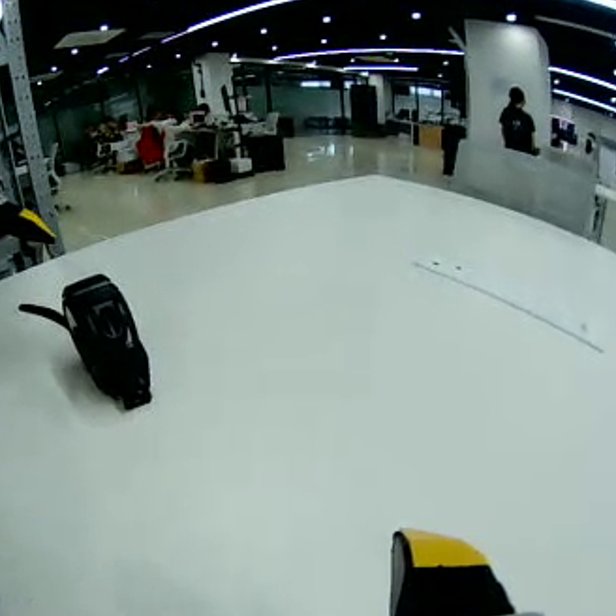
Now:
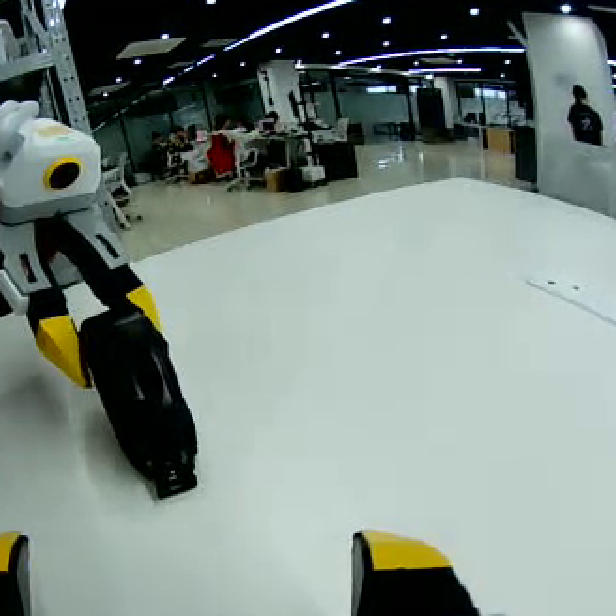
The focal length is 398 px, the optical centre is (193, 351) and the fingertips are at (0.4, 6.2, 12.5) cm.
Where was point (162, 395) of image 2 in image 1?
[126, 335]
